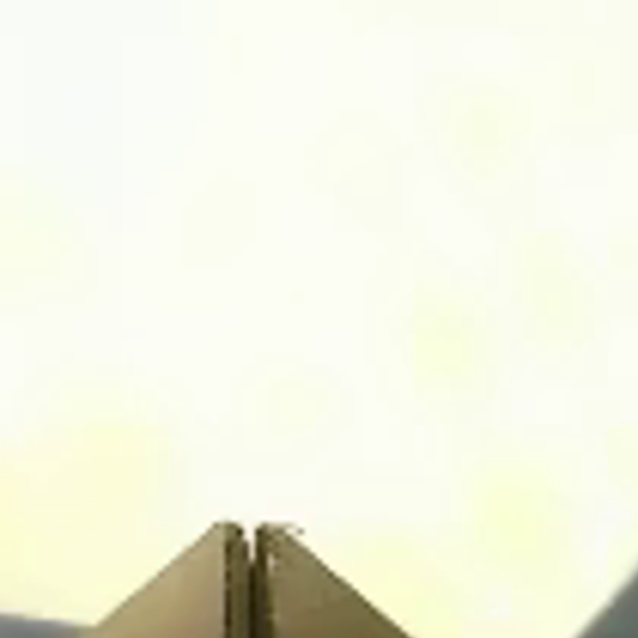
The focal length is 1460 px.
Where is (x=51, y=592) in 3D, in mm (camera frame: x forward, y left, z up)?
(451, 83, -85)

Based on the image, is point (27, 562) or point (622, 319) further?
point (622, 319)

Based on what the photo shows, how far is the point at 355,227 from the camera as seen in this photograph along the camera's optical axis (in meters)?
0.569

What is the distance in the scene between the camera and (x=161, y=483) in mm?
485

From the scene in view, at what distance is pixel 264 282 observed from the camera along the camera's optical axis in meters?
0.536

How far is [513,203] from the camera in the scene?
624 millimetres

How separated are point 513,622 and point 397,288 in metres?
0.135

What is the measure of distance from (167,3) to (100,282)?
0.399 ft

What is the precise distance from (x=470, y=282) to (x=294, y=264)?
86mm

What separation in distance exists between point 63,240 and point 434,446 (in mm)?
163

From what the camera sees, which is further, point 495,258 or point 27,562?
point 495,258

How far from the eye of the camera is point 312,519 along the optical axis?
0.514 metres

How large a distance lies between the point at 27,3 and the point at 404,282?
17.8 centimetres

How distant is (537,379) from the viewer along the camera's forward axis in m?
0.598

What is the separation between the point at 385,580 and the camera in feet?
1.716

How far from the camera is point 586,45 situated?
27.08 inches

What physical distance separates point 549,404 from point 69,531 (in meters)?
0.222

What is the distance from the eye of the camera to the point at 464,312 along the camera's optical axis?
0.587 metres

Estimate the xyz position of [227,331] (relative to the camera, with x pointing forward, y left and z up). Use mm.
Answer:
(520, 33, -4)

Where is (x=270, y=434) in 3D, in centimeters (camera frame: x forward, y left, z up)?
(51.6, 1.7, -4.1)

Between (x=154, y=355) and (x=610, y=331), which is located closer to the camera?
(x=154, y=355)
